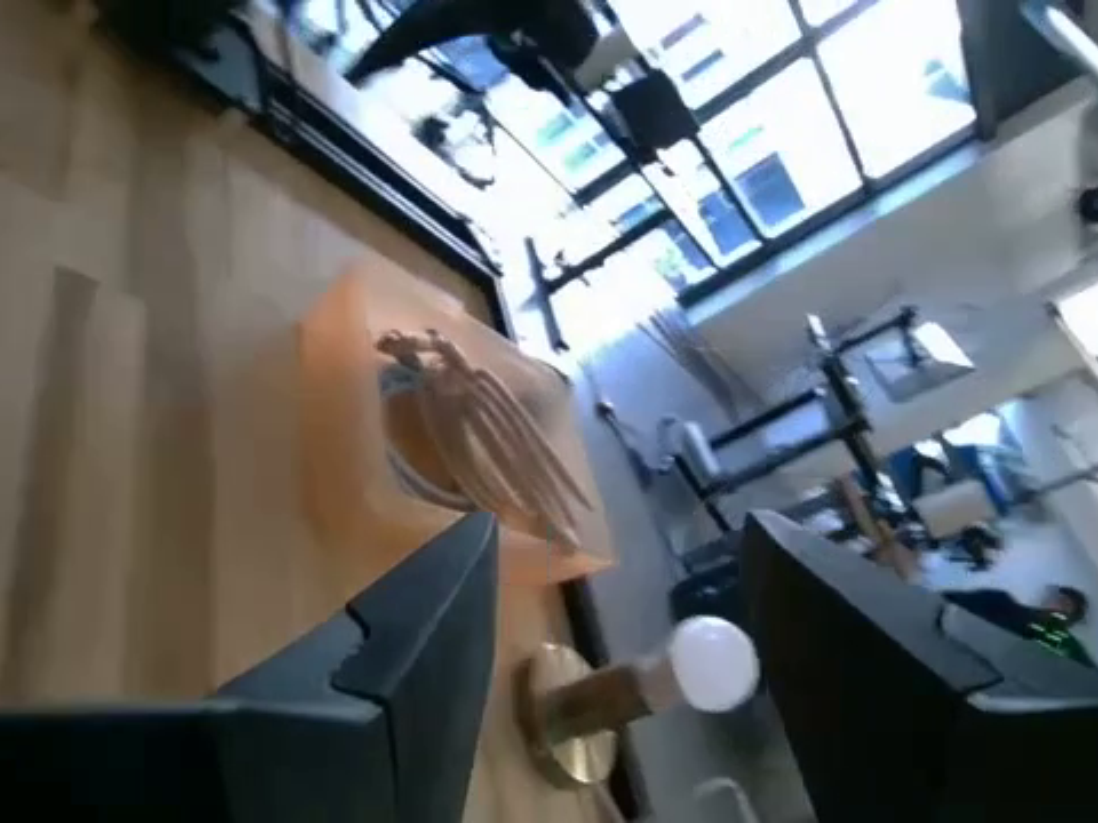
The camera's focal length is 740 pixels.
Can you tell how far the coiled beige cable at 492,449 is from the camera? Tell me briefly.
Its depth is about 50.0 centimeters.
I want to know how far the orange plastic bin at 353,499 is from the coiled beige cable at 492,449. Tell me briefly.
Estimated: 10.7 centimeters.
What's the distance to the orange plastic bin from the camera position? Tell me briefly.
Approximately 42.8 centimeters.
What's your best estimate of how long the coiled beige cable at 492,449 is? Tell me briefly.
About 18.0 centimeters, I think.
